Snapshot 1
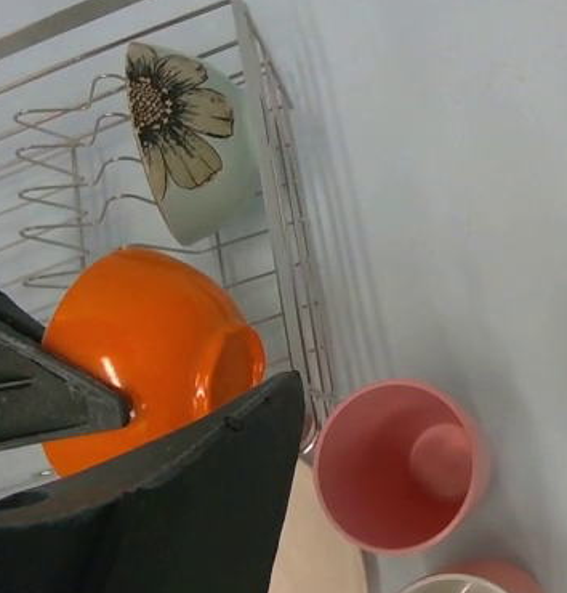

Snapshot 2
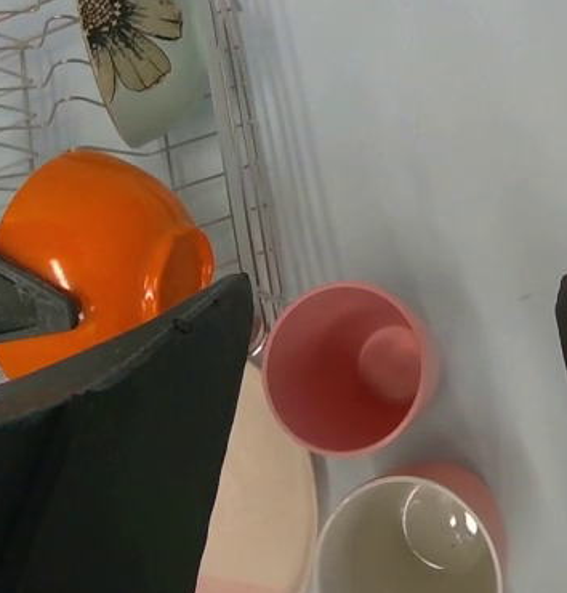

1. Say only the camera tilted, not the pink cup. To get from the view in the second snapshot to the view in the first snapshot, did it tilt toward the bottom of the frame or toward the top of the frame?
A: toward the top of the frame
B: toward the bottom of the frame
A
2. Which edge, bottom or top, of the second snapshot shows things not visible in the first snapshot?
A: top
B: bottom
B
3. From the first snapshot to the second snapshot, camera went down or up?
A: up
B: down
B
